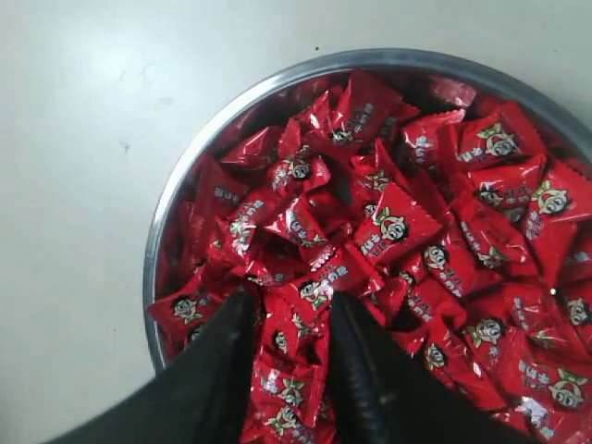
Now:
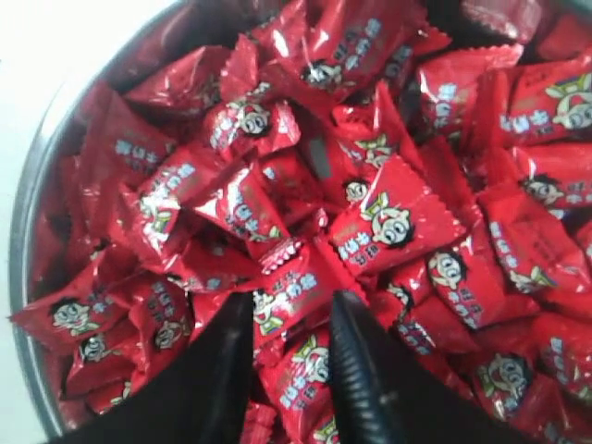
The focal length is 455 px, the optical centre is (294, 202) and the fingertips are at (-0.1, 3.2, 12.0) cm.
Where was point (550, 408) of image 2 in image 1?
[521, 350]
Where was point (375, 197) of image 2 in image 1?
[381, 210]
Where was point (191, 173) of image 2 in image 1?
[261, 205]
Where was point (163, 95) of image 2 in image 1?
[242, 158]
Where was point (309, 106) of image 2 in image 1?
[335, 157]
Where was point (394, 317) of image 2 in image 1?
[404, 294]
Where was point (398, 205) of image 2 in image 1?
[396, 214]
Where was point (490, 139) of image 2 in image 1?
[452, 168]
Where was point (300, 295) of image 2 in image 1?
[337, 279]
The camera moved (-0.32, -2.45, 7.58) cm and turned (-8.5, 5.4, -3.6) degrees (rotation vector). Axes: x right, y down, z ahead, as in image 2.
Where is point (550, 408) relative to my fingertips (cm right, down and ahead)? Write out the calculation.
Same point in image 1: (521, 350)
Lens distortion: small
With the camera's turn undone = (521, 350) rotated by (8.5, -5.4, 3.6) degrees = (456, 285)
Shift in y = 285 - 408 = -123 px
Pixels from centre = 285 - 202 = 83 px
Depth = (focal length * move down - pixels from centre * move ahead) / shift = (455 * (-2.45) - 83 * 7.58) / (-123) = (-1114.75 - 629.14) / (-123) = -1743.89 / (-123) = 14.2 cm
Right of the camera = (x - centre x) * depth / focal length = (550 - 294) * 14.2 / 455 = 8.0 cm
Down from the camera = (y - centre y) * depth / focal length = (408 - 202) * 14.2 / 455 = 6.4 cm
From the fingertips = (right, down, depth) - fingertips = (8.0, 6.4, 14.2) - (-0.1, 3.2, 12.0) = (8.1, 3.2, 2.2) cm
Is that point where the fingertips would close? no
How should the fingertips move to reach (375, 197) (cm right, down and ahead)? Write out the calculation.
Same point in image 1: (381, 210)
Lens distortion: small
With the camera's turn undone = (381, 210) rotated by (8.5, -5.4, 3.6) degrees = (339, 147)
Shift in y = 147 - 197 = -50 px
Pixels from centre = 147 - 202 = -55 px
Depth = (focal length * move down - pixels from centre * move ahead) / shift = (455 * (-2.45) - (-55) * 7.58) / (-50) = (-1114.75 - (-416.9)) / (-50) = -697.85 / (-50) = 14.0 cm
Right of the camera = (x - centre x) * depth / focal length = (375 - 294) * 14.0 / 455 = 2.5 cm
Down from the camera = (y - centre y) * depth / focal length = (197 - 202) * 14.0 / 455 = -0.2 cm
From the fingertips = (right, down, depth) - fingertips = (2.5, -0.2, 14.0) - (-0.1, 3.2, 12.0) = (2.6, -3.4, 2.0) cm
Is that point where the fingertips would close? no
